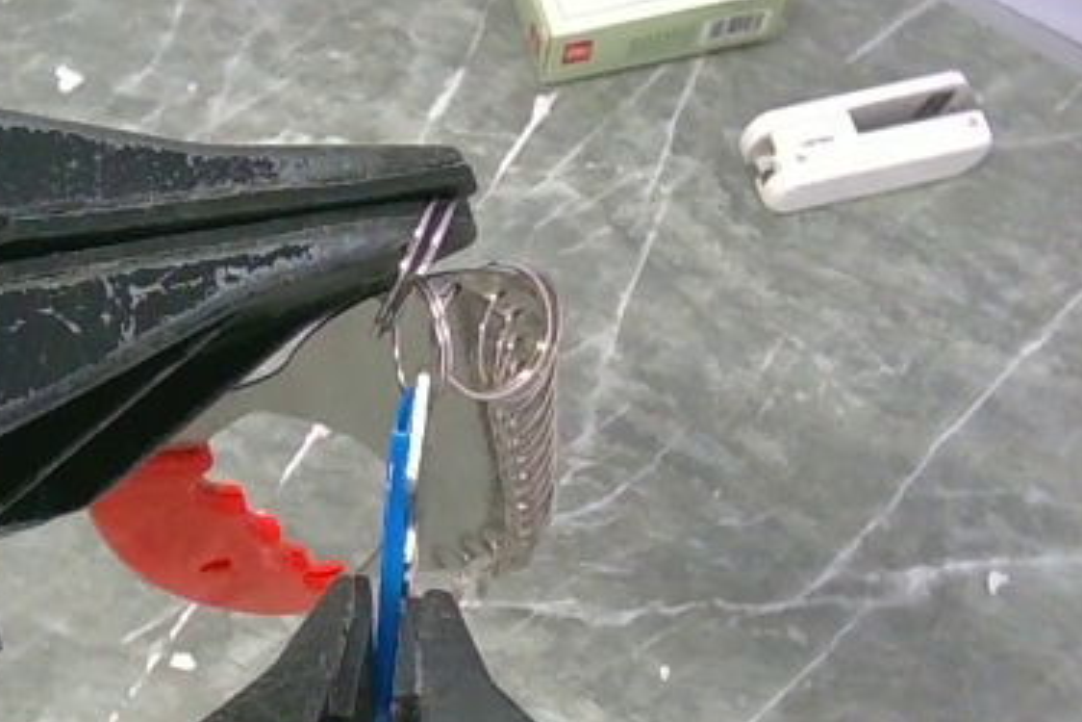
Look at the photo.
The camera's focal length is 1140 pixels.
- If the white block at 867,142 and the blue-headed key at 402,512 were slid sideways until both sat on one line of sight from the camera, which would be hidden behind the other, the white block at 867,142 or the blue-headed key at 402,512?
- the white block
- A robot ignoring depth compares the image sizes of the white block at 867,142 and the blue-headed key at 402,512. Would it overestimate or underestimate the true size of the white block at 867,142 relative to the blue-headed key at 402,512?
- underestimate
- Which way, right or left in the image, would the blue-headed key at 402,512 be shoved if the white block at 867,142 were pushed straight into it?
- left
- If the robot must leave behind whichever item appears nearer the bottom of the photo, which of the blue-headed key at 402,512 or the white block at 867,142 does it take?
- the white block
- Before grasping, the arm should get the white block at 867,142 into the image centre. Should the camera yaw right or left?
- right
